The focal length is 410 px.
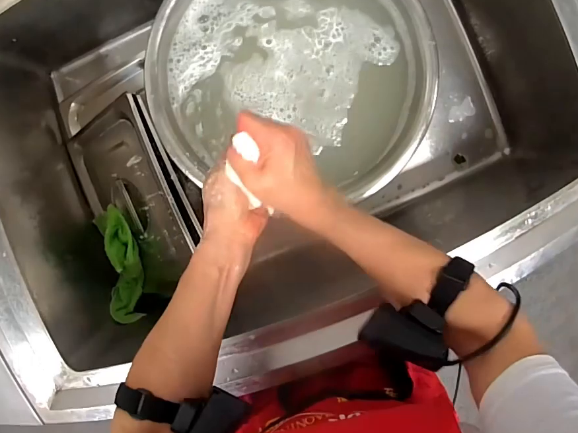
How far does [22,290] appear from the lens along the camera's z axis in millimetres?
474

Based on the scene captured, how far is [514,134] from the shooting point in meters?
0.684

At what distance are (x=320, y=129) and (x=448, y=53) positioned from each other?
32.7 cm

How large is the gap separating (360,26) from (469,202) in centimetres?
38.3

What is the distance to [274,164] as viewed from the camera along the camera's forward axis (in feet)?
1.192

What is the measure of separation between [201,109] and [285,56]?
0.489ft

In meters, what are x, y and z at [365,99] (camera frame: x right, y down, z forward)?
(0.116, -0.174, 0.583)

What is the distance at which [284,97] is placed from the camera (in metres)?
0.576

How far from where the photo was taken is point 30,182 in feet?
1.856

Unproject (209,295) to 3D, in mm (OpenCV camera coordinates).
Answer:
(-71, 73, 360)

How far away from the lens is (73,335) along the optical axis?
21.37 inches

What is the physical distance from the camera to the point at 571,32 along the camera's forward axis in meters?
0.411

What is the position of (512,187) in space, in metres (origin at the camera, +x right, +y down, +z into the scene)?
(0.432, -0.038, 0.702)

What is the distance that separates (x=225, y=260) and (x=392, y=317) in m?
0.157

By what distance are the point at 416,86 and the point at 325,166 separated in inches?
7.29

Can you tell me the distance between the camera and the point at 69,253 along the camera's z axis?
2.007 ft

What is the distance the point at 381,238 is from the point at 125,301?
51.8 cm

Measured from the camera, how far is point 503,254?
1.493 ft
